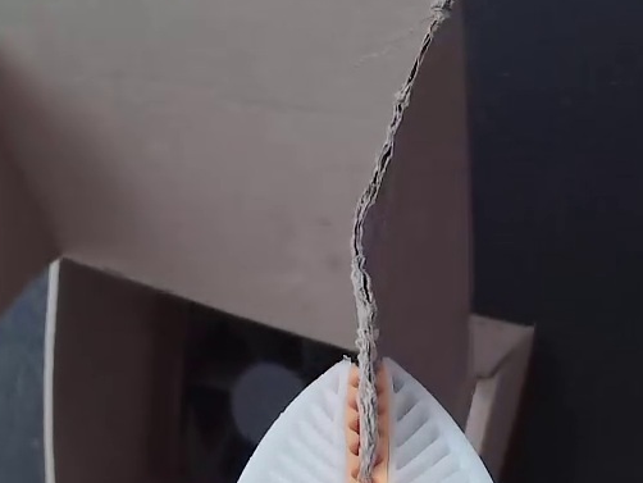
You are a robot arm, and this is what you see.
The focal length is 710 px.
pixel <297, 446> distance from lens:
123mm.
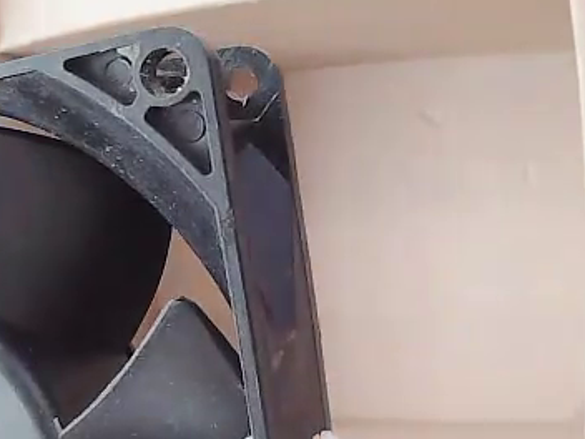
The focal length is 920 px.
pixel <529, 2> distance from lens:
222mm.
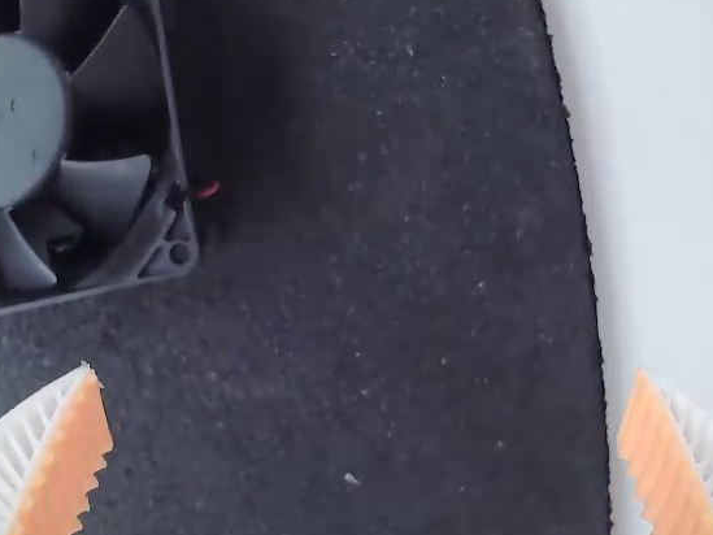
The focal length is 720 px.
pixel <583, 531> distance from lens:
212mm.
